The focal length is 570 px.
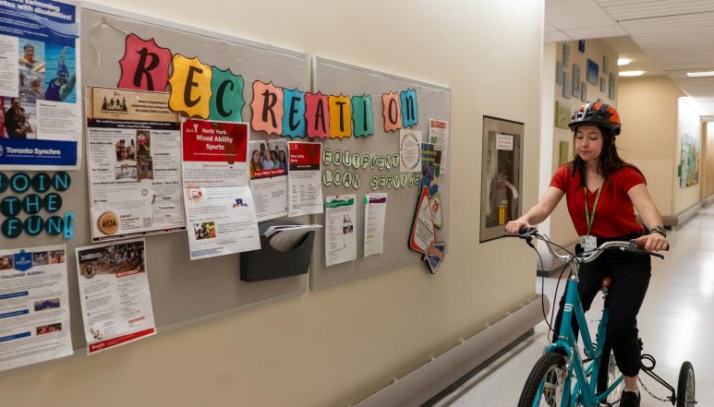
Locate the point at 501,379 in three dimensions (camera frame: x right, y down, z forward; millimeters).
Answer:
(909, 1113, 3626)

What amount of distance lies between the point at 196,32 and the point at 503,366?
9.88 ft

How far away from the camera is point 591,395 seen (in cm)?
250

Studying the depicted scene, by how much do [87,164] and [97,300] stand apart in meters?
0.38

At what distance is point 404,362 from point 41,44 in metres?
2.35

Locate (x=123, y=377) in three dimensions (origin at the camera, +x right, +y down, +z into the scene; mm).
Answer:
(-711, 531, 1730)

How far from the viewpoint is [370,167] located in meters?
2.72

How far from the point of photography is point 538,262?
6746mm

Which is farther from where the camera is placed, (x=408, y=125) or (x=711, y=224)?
(x=711, y=224)

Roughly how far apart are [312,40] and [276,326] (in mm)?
1177

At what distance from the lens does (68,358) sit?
5.19 ft

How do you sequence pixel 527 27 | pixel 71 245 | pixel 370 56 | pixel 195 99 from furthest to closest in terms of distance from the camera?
pixel 527 27, pixel 370 56, pixel 195 99, pixel 71 245

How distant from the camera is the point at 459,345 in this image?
3509 mm

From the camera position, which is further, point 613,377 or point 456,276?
point 456,276

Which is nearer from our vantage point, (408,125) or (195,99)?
(195,99)

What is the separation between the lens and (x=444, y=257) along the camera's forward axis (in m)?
3.44

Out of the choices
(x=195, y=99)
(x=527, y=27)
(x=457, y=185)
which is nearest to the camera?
(x=195, y=99)

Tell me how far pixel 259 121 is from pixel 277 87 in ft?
0.57

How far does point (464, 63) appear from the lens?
139 inches

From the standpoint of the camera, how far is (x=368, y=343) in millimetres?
2822

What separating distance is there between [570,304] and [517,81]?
2378 millimetres

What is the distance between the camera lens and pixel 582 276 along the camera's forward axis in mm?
2754

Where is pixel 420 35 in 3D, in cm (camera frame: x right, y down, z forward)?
(34, -91, 308)
